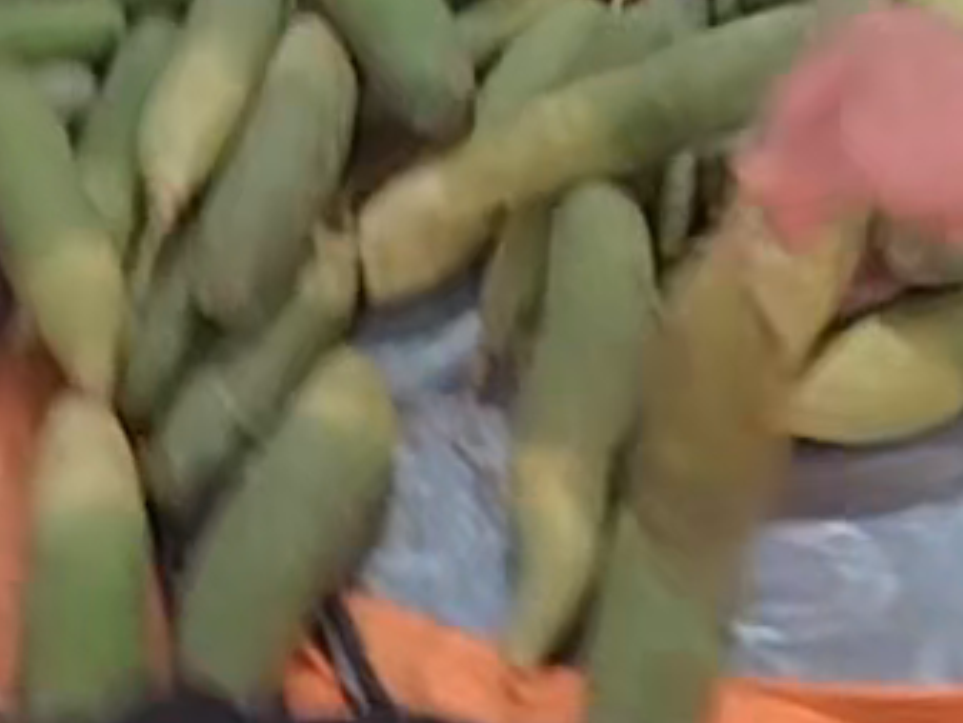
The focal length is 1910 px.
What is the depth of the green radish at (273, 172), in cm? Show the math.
Edges: (340, 40), (212, 320)
Actual span ≈ 16.1 cm
Apparent span = √((340 − 212)² + (320 − 40)²) = 308 px
Depth = focal length × actual span ÷ apparent span = 1910 × 16.1 ÷ 308 = 99.8 cm
